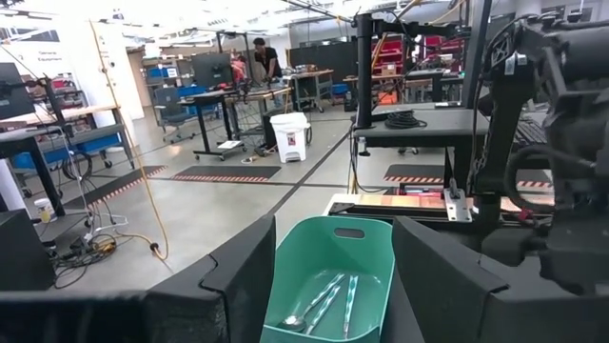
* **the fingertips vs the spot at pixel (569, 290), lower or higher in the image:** higher
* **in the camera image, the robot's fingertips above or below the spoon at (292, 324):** above
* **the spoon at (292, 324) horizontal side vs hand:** left
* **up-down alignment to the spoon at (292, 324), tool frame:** 33.5 cm down
